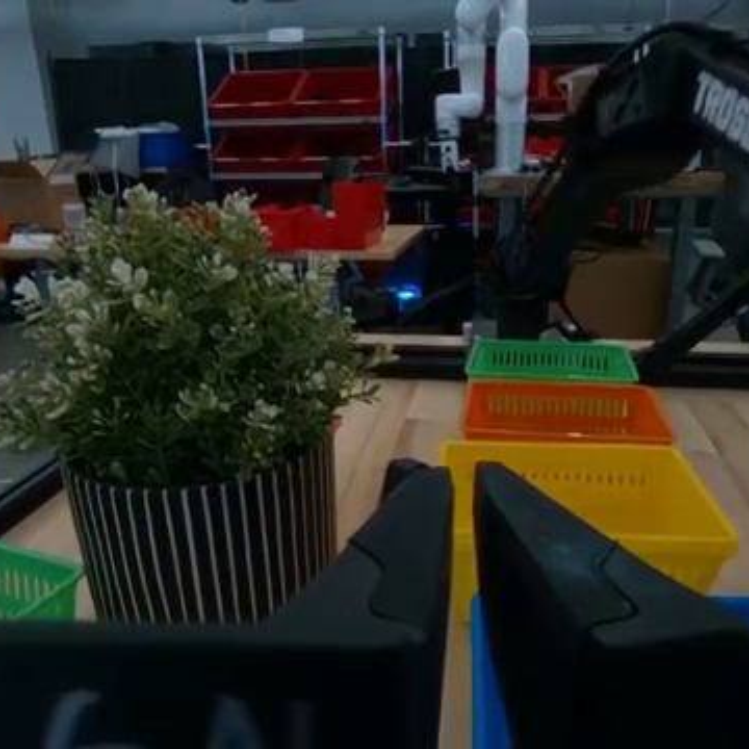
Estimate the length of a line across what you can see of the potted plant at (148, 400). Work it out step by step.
Actual size ≈ 14.2 cm
Endpoints: (18, 368), (331, 445)
Size in pixels = √((331 − 18)² + (445 − 368)²) = 322 px
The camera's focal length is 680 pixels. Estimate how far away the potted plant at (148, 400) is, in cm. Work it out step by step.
Depth = focal length × actual size / size in pixels = 680 × 14.2 / 322 = 30.0 cm
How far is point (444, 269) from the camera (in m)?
2.423
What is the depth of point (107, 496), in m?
0.295
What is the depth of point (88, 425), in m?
0.280
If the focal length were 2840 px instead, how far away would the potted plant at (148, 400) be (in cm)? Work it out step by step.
Depth = focal length × actual size / size in pixels = 2840 × 14.2 / 322 = 125.2 cm
